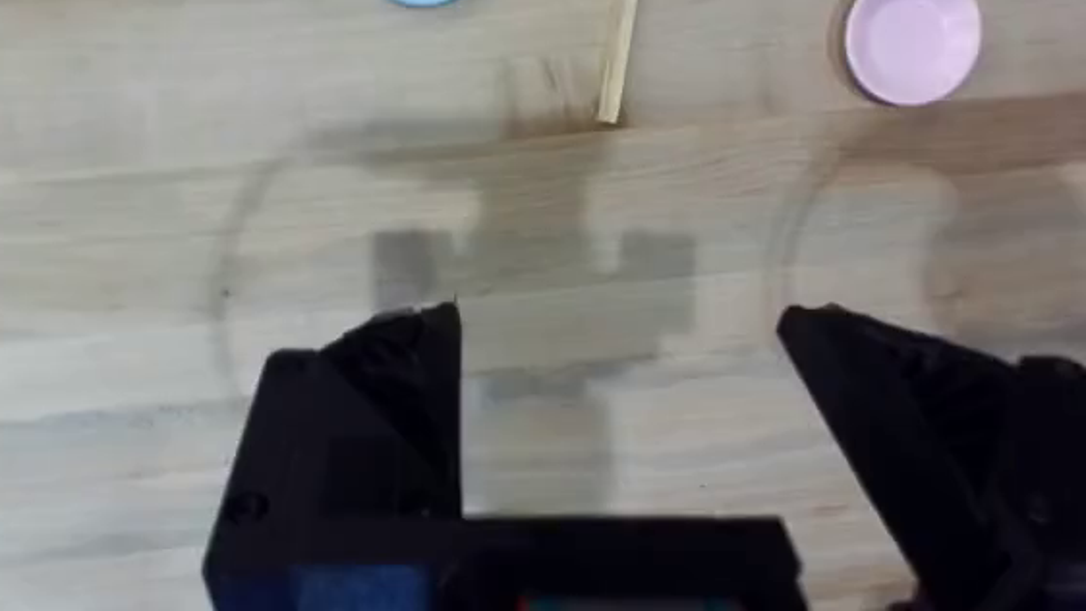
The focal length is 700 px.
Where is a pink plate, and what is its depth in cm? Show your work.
Position in the image: (913, 22)
Edge pixels: (845, 35), (980, 35)
Size in the image = 980 - 845 = 135 px
Real size ≈ 8.0 cm
Depth = focal length × real size / size in the image = 700 × 8.0 / 135 = 41.5 cm
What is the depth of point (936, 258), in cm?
43.3
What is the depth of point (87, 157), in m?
0.412
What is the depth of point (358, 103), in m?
0.413
